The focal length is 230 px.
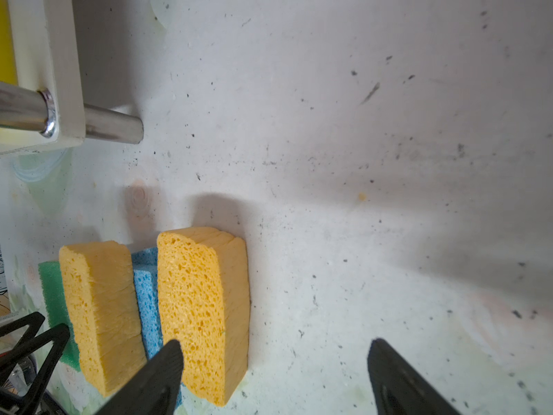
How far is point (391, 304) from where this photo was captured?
0.126 meters

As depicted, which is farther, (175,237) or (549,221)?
(175,237)

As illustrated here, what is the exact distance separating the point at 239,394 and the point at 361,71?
237mm

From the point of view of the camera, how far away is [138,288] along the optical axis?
19.5 centimetres

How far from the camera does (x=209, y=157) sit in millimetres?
183

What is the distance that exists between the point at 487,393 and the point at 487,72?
0.456 ft

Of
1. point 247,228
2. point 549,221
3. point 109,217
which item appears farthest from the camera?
point 109,217

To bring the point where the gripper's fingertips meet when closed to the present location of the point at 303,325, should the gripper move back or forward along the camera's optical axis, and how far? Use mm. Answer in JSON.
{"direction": "forward", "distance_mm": 63}

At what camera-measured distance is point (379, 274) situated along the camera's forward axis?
0.129m

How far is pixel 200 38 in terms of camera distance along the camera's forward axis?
17.7 cm

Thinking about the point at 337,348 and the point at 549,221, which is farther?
the point at 337,348

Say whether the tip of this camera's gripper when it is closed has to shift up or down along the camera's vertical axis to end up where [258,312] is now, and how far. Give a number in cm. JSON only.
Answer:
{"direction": "down", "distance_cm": 1.9}

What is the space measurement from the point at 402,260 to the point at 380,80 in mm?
89

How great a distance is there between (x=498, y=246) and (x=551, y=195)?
2.6 centimetres

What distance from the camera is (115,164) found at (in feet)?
0.815

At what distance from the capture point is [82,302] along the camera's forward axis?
188 millimetres

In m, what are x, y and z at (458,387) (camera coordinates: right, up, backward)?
(0.093, -0.086, -0.114)

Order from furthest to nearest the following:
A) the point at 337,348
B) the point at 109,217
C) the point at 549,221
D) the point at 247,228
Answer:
the point at 109,217 > the point at 247,228 > the point at 337,348 > the point at 549,221

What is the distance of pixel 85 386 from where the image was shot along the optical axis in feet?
1.158

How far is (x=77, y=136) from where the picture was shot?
0.170 metres

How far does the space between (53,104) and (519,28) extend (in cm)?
25.6

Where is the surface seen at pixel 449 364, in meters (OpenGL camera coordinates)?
(0.089, -0.076, -0.115)

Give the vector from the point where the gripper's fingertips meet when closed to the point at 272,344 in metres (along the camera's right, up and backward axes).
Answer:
(-0.001, -0.041, -0.077)

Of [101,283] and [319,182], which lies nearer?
[319,182]

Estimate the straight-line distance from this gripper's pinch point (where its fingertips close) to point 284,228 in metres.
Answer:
0.077

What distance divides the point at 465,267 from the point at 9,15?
0.336m

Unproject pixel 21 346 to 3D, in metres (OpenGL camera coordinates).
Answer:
(-0.247, -0.126, -0.216)
